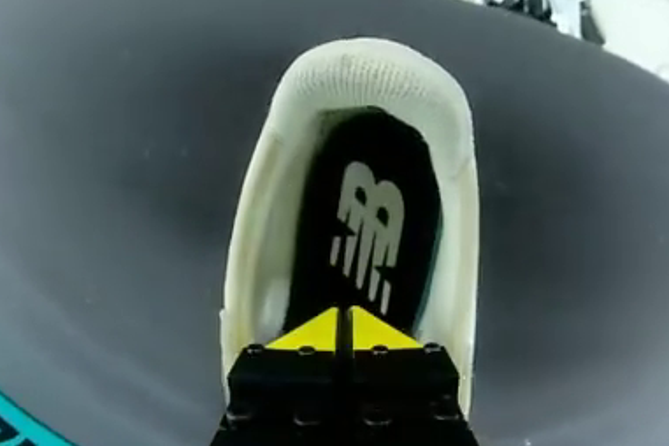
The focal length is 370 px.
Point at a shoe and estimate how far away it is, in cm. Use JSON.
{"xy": [359, 195], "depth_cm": 13.1}
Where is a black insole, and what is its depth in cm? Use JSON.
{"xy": [367, 232], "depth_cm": 13.3}
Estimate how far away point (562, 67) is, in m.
0.186
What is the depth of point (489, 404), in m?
0.183
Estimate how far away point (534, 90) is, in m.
0.186
